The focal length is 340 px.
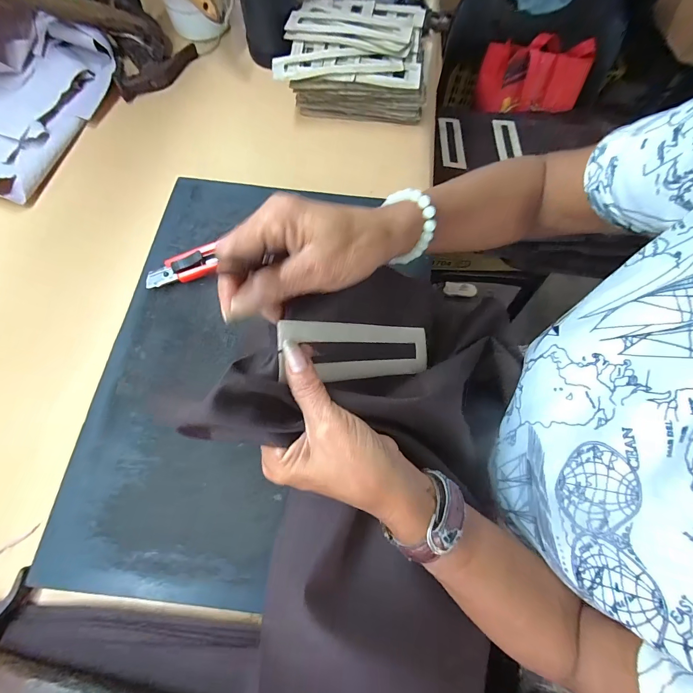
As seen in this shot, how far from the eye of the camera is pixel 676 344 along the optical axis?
175mm

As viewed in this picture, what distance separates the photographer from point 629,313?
0.20 meters

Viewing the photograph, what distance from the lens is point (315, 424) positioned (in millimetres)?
187

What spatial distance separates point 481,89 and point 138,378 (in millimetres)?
892

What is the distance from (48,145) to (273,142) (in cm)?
27.2

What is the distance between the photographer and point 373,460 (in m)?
0.18

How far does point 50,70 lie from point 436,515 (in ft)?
2.22

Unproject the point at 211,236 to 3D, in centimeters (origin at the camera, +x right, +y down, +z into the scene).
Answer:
(-14.4, -11.8, 35.8)

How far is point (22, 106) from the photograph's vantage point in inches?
16.67

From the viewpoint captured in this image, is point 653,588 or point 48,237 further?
point 48,237

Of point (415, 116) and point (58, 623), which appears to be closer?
point (58, 623)

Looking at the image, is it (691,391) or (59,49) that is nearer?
(691,391)

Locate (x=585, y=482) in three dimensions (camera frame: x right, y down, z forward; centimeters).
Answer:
(14.4, 8.2, 20.2)

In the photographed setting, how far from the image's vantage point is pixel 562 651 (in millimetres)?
205

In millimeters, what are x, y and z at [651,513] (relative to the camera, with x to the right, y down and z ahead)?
(150, 82, 164)

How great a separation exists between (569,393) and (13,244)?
0.67m

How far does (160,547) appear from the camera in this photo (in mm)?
260

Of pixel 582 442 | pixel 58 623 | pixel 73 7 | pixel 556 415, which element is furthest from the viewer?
pixel 73 7

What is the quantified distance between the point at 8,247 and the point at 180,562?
489mm

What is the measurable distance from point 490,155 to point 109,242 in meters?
0.67

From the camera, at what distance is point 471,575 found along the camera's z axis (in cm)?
21.1

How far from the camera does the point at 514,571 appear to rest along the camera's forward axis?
0.22 m

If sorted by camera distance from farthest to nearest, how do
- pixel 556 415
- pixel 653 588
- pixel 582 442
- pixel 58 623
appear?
pixel 58 623
pixel 556 415
pixel 582 442
pixel 653 588
